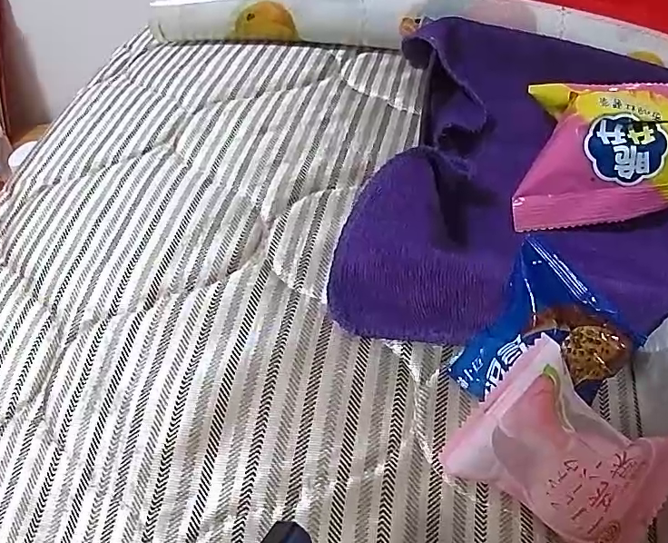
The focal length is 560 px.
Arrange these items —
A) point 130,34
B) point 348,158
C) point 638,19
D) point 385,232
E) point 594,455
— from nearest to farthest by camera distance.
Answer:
1. point 594,455
2. point 385,232
3. point 348,158
4. point 638,19
5. point 130,34

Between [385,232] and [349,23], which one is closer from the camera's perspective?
[385,232]

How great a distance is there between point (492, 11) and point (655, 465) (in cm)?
28.6

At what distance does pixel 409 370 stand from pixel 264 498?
0.235 ft

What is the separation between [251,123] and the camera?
0.308 meters

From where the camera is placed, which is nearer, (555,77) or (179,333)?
(179,333)

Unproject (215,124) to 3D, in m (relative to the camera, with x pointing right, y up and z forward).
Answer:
(-0.071, 0.084, 0.309)

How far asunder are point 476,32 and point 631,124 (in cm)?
13.2

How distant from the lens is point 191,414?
19.5 cm

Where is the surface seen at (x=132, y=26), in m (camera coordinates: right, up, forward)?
(-0.238, 0.272, 0.552)

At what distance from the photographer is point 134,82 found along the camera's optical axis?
34.9cm

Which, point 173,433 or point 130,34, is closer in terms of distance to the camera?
point 173,433

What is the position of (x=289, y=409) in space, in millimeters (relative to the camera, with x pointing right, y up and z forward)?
(-17, -48, 195)

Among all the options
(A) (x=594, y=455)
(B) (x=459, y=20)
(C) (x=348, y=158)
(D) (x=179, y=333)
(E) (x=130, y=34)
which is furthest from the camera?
(E) (x=130, y=34)

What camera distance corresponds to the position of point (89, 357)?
214mm

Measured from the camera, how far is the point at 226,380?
20.3cm

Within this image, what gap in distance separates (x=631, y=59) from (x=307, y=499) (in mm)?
320

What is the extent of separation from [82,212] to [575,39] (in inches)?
11.84

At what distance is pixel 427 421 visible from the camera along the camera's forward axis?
0.190m

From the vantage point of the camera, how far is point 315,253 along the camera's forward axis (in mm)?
245

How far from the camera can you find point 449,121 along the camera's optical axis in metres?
0.268

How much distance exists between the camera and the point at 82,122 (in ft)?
1.056

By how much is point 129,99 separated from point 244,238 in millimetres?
158
